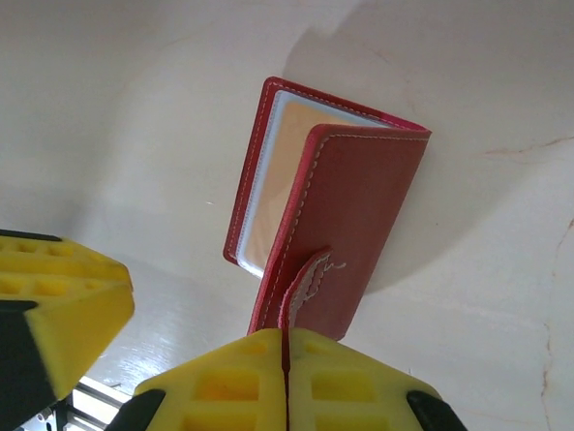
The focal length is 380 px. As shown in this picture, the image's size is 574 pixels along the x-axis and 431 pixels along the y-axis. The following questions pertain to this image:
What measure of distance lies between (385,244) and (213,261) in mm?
101

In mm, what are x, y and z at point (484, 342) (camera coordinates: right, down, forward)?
(93, 60, 181)

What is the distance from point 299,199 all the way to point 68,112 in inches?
8.10

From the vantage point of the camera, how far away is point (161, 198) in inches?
8.96

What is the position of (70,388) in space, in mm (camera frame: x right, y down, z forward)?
(-73, 58, 125)

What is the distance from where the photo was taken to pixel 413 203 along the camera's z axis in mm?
176

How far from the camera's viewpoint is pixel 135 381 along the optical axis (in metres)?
0.278

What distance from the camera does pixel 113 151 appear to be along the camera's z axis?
9.12 inches

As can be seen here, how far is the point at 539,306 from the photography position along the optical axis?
16.8 cm

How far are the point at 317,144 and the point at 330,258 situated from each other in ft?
0.153

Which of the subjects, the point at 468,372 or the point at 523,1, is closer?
the point at 523,1

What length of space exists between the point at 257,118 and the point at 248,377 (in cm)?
14.5

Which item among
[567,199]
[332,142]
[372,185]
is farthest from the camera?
[567,199]

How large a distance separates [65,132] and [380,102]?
7.85 inches

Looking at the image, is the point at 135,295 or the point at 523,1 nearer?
the point at 523,1

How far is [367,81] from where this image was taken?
0.558 feet

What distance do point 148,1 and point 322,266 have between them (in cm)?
17.2

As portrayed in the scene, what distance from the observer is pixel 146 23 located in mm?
202

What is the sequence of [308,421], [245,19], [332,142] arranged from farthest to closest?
[245,19]
[332,142]
[308,421]

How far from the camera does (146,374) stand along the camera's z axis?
272 mm

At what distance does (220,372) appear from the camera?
7.1 centimetres

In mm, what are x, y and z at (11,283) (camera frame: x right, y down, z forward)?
(-93, 23, 126)

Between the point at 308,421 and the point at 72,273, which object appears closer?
the point at 308,421
